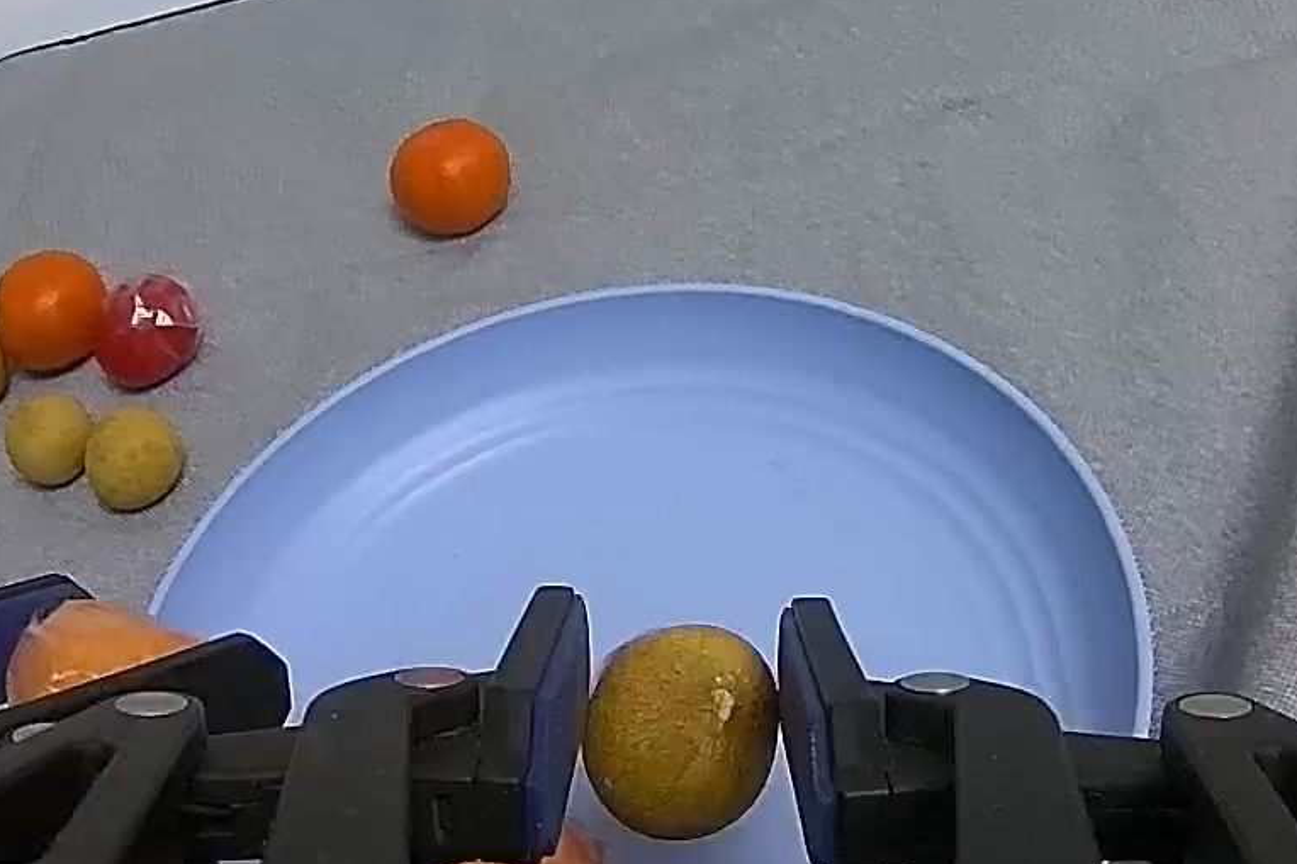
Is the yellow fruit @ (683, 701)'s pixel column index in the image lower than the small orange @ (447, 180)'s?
No.

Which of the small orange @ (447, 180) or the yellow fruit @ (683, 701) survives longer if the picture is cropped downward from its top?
The yellow fruit.

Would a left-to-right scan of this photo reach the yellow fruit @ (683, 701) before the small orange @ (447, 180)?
No.

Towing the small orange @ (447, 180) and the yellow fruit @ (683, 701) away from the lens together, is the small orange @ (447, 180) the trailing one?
No.

